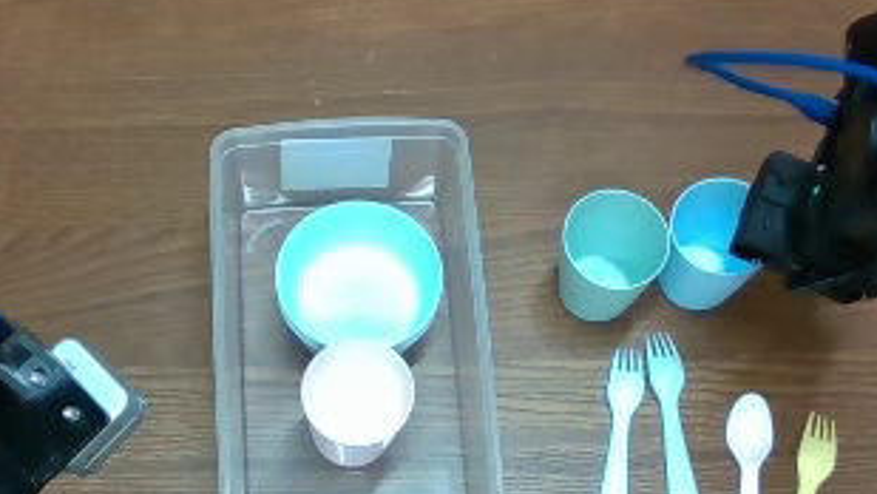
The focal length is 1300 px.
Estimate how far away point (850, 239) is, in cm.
79.3
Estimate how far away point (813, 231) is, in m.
0.81
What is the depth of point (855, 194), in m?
0.75
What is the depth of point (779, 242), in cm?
83.6
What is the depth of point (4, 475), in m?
0.54
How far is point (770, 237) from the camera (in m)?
0.84
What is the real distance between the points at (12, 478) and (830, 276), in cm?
55.3
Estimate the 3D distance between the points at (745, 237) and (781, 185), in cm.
4.4
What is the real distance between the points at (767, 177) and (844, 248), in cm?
7.5
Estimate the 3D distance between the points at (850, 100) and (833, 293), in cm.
14.5
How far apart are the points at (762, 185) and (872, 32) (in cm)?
11.9
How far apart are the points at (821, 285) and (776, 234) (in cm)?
5.0
